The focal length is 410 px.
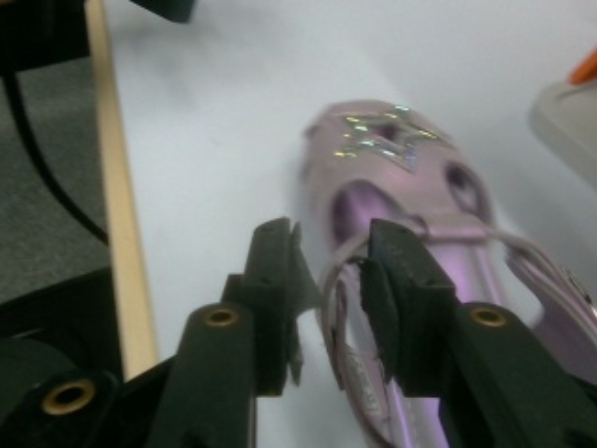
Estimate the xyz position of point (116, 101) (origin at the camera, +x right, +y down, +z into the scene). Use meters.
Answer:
(-0.120, -0.081, 0.264)

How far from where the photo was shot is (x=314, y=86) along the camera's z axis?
255 millimetres

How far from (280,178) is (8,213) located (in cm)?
118.6

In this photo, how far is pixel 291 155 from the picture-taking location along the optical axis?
0.725ft

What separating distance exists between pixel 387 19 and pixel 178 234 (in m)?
0.221

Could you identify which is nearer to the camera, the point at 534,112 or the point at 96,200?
the point at 534,112

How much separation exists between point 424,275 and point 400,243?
16mm

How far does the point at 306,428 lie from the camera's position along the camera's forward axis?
14.3cm

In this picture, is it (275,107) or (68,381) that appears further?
(275,107)

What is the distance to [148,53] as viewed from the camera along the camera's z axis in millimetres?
288

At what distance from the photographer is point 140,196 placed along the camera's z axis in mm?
210

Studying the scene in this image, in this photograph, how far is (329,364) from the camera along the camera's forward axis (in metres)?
0.155

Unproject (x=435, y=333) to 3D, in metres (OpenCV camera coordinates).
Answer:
(0.026, 0.021, 0.077)

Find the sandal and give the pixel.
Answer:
(390, 178)

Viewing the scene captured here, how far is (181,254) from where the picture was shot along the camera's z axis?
188 millimetres

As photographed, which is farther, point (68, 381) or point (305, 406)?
point (305, 406)

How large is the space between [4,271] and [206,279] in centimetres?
106.6

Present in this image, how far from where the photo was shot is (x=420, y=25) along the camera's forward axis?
288 mm
